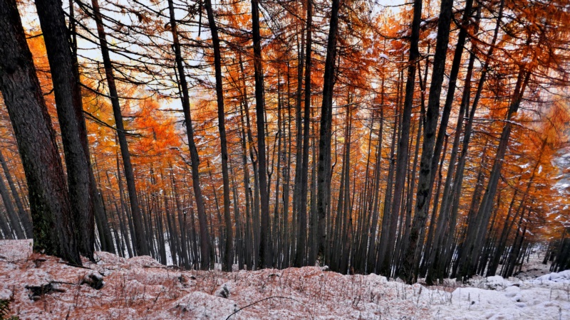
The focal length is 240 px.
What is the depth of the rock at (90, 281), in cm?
368.7
